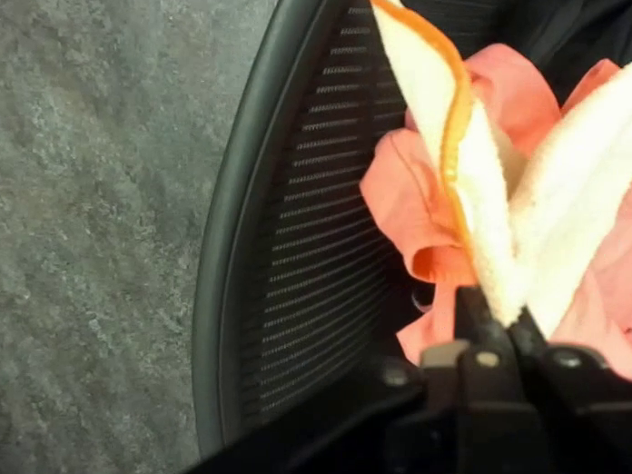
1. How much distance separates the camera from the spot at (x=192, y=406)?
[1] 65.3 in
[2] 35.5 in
[1]
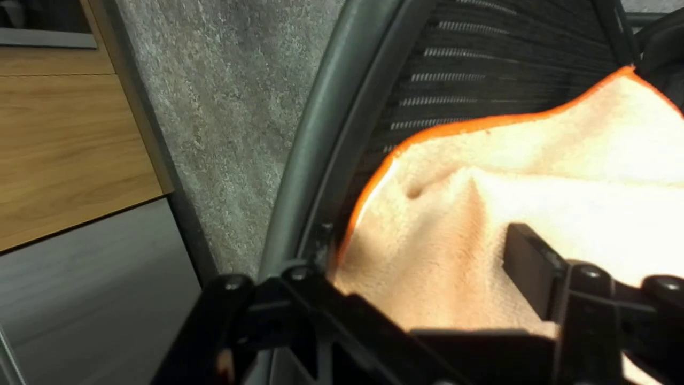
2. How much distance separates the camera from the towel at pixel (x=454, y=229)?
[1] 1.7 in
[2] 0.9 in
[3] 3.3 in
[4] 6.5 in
[4]
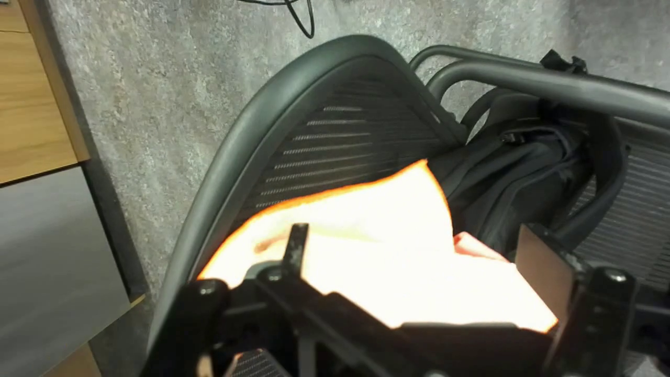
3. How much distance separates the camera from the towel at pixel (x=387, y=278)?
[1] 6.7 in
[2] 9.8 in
[2]
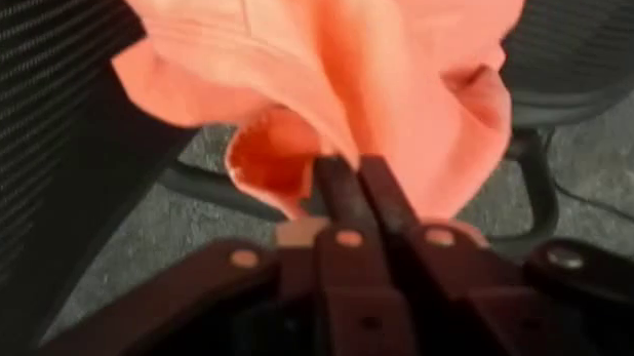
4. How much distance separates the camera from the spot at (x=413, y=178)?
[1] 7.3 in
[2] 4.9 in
[1]
